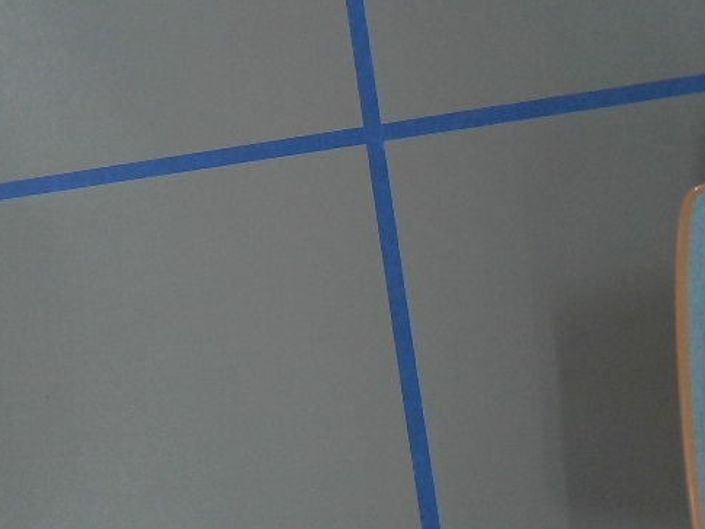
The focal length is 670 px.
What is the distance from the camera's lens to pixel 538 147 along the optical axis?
1.257ft

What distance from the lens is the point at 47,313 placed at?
38.8 centimetres

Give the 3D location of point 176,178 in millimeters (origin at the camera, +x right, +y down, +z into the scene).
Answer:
(-103, -51, 388)

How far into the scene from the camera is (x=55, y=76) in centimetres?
39.1

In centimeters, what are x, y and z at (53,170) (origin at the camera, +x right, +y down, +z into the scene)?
(-17.8, -5.6, 39.0)

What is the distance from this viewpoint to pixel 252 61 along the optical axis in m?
0.388

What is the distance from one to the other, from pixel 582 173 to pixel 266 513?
0.260m

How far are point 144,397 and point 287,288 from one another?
0.104m

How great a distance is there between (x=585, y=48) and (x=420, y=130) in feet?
0.333

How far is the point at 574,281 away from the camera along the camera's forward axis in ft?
1.250

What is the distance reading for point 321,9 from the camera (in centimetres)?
38.8

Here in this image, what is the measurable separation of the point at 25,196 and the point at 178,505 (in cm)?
20.2

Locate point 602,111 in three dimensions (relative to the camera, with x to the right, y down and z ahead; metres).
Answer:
(0.139, -0.085, 0.383)

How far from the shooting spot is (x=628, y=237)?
38.1 cm

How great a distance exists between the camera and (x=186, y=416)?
1.263ft

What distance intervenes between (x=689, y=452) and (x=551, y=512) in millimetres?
92

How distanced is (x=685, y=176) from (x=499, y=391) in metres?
0.156

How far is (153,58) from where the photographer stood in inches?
15.33
